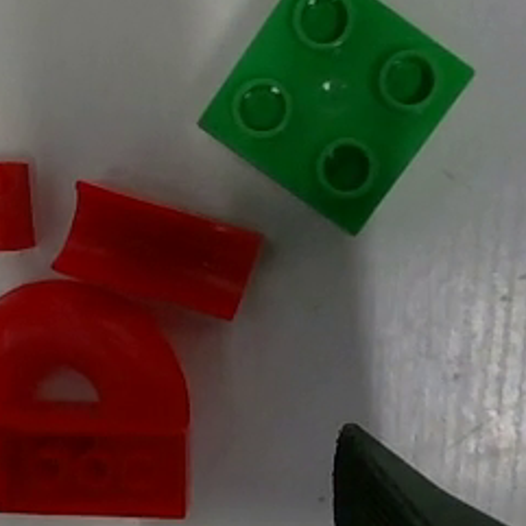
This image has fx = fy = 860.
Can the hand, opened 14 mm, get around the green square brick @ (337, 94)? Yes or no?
No.
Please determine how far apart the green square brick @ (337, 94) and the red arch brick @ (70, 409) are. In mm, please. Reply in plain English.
About 71 mm apart.
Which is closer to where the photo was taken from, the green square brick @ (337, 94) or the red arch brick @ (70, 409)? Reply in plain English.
The green square brick is the nearer one.
